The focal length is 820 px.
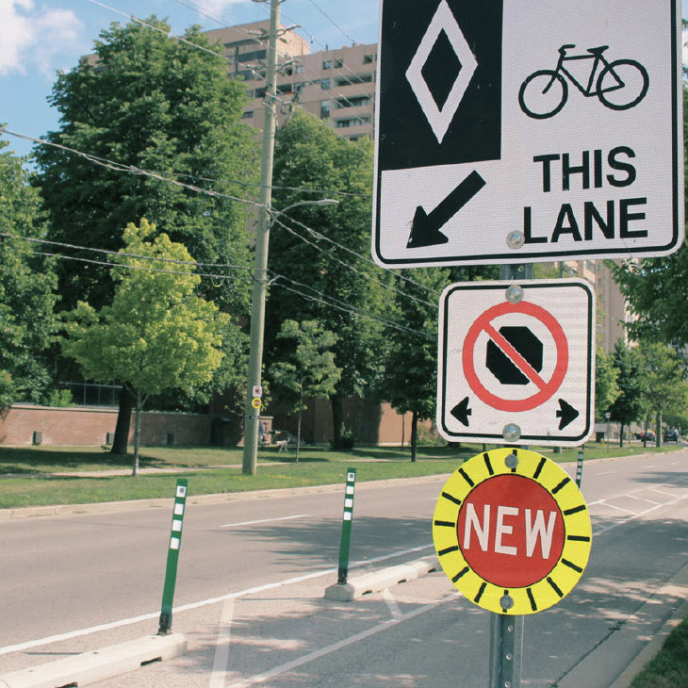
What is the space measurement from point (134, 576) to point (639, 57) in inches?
350

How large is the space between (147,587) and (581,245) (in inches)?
316

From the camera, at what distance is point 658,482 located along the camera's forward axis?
3073cm

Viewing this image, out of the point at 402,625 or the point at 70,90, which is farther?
the point at 70,90

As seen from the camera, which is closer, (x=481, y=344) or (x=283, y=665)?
(x=481, y=344)

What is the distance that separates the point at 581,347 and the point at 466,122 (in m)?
0.72

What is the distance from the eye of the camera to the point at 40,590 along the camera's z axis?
344 inches

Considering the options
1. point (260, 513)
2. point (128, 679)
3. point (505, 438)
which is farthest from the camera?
point (260, 513)

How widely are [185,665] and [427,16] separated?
5.51m

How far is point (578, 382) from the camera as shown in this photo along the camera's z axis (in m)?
2.11

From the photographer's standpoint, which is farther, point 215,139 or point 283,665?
point 215,139

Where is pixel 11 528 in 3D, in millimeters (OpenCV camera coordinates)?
(-5409, 3000, 13220)

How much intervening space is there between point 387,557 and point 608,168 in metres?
10.3

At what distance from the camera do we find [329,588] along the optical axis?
9090mm

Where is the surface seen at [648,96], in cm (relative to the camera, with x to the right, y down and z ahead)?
(78, -64, 212)

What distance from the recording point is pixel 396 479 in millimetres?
26943

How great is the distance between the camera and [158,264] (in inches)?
912

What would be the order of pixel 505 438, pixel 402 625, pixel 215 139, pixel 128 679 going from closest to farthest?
pixel 505 438
pixel 128 679
pixel 402 625
pixel 215 139

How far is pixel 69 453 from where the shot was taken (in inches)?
1234

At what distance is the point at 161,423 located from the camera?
42320mm

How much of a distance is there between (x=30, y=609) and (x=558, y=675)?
492cm

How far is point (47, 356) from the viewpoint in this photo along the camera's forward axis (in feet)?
107

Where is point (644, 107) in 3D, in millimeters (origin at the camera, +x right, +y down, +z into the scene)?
(771, -607, 2122)
